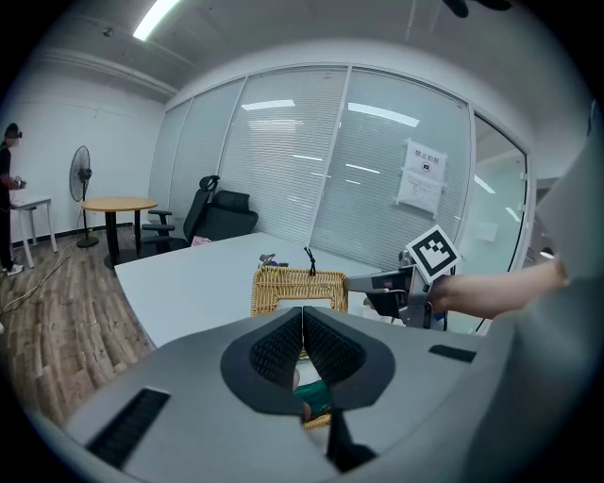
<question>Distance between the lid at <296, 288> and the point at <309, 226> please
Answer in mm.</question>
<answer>864 mm</answer>
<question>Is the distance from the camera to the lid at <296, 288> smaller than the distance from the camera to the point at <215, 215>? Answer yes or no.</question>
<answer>yes</answer>
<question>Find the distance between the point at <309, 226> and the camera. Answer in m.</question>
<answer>1.078 m</answer>
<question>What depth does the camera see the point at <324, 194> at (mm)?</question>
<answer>1018 mm</answer>
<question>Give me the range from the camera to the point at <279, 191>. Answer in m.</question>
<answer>1.108 m</answer>
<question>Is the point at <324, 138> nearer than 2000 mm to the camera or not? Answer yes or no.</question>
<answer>yes</answer>
